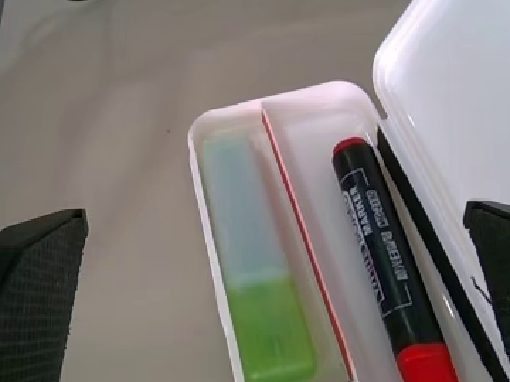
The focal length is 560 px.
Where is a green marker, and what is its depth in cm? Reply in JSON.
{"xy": [276, 352], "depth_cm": 19.3}
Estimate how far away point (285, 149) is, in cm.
26.8
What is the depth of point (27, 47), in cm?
35.4
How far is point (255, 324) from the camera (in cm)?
19.9
